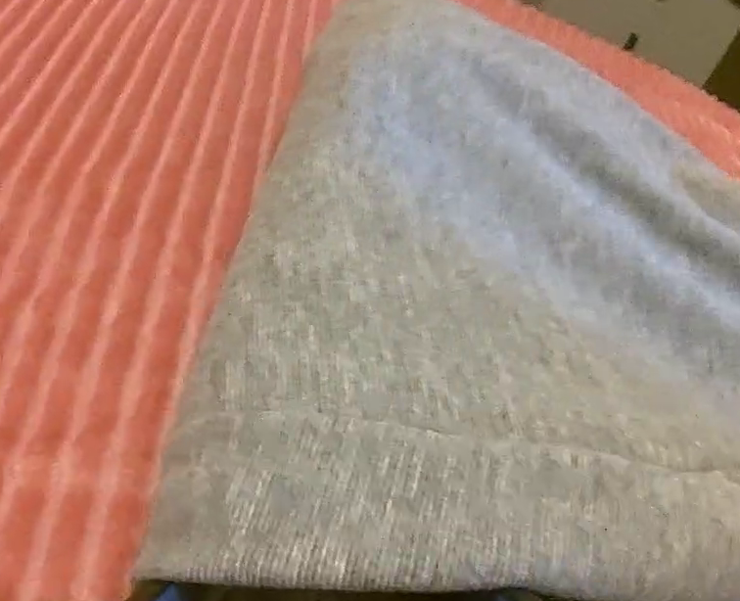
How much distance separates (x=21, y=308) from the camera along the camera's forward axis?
0.18m

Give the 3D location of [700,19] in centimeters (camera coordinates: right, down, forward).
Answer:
(66.5, -58.6, 130.5)

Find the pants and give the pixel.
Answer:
(484, 300)

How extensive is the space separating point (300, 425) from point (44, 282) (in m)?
0.10

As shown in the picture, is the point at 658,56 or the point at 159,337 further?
the point at 658,56

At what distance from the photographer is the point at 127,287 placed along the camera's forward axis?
20.2 cm

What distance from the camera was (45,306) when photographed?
188 mm

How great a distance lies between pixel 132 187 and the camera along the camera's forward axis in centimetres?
23.3

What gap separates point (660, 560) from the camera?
0.417 ft

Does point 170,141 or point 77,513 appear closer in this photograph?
point 77,513

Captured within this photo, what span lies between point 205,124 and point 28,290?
10.9 cm

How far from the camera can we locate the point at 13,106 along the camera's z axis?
24.3 centimetres

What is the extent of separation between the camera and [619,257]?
0.709 feet

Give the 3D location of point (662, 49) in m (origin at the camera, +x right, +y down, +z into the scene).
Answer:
(0.596, -0.527, 1.363)

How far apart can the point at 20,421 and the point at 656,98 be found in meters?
0.49

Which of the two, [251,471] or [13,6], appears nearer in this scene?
[251,471]

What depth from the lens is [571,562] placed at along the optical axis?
11.9cm

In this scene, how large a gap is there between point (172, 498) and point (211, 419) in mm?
17
